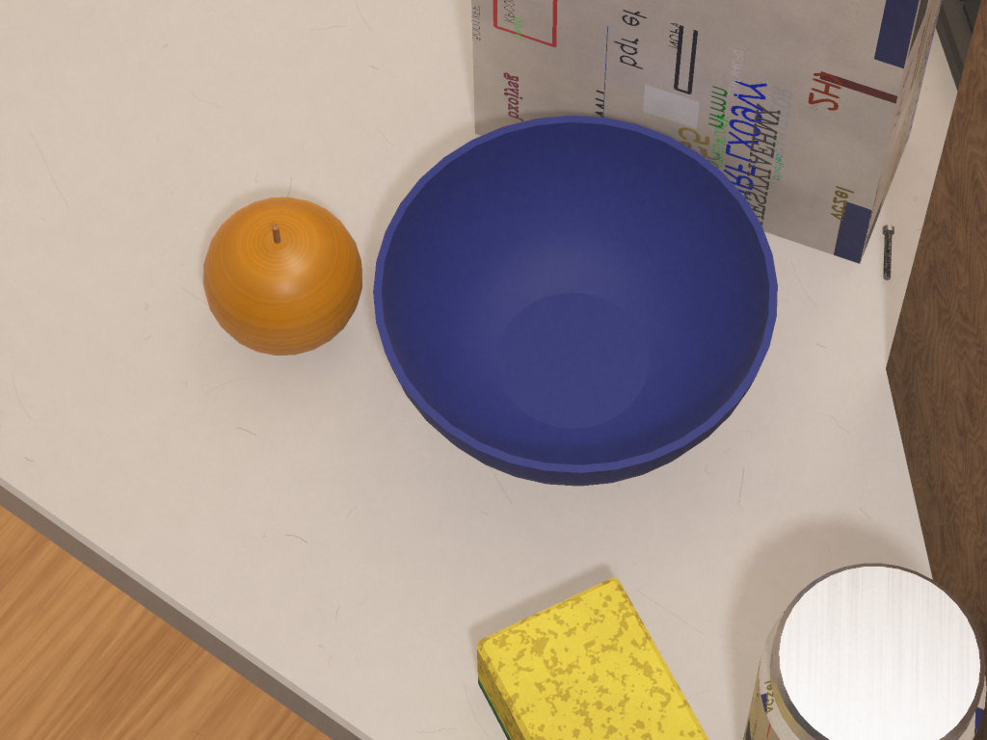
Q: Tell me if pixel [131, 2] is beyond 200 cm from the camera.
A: no
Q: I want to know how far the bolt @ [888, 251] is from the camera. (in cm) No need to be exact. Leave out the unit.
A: 109
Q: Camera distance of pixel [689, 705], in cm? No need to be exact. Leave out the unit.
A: 98
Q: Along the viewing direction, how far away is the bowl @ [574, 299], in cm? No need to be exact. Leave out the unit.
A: 109
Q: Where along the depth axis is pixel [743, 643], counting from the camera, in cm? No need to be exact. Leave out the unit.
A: 103
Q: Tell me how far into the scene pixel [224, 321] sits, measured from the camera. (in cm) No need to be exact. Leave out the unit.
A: 105
